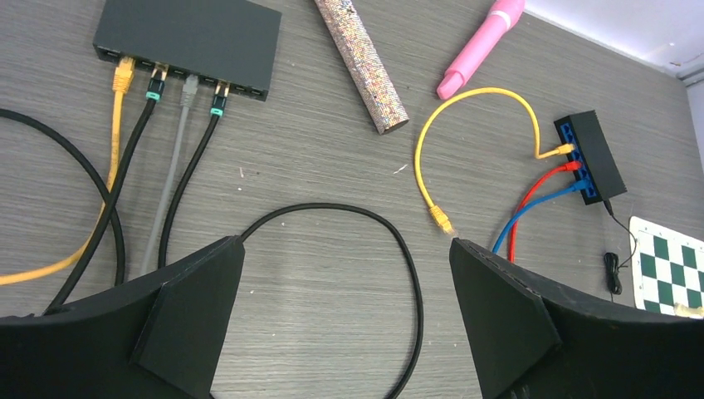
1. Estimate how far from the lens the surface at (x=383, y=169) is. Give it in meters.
0.430 m.
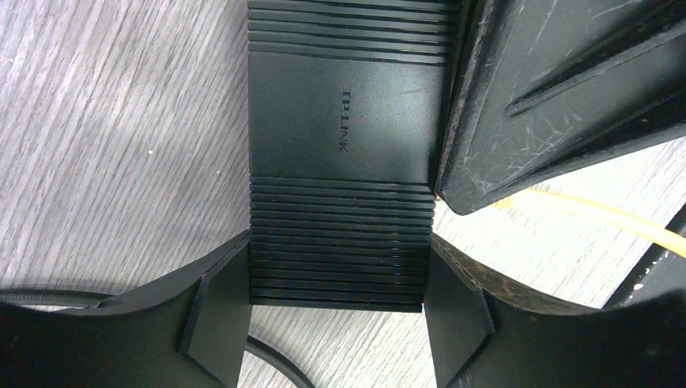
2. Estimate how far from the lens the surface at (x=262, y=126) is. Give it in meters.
0.113 m.
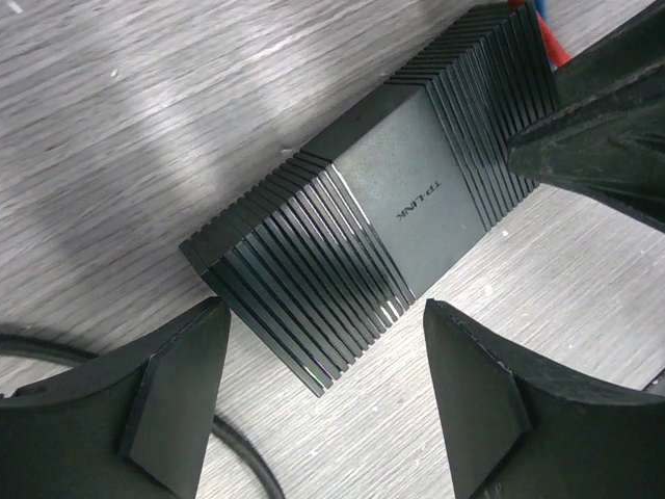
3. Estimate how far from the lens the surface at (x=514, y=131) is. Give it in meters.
0.161 m.
